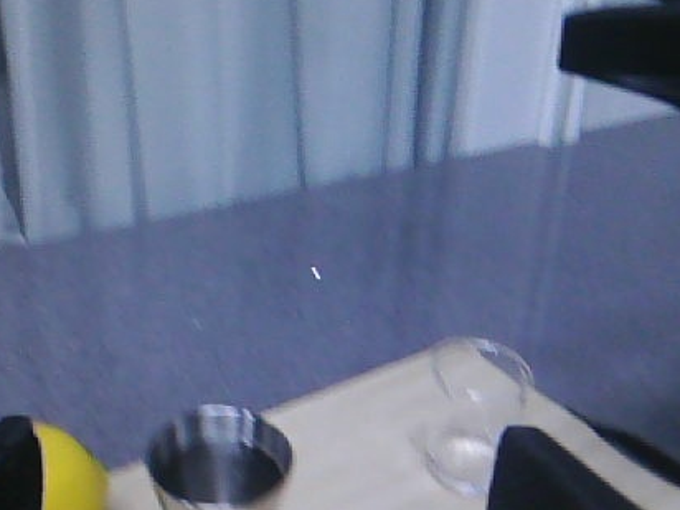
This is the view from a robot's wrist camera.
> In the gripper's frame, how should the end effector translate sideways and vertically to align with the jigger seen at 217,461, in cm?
left: 1.6, then down: 8.8
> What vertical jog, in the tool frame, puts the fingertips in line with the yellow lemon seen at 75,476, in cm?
down: 13.5
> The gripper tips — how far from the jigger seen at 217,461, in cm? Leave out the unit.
15.6
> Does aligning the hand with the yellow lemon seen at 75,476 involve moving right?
No
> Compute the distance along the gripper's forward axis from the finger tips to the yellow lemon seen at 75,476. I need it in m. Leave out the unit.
0.186
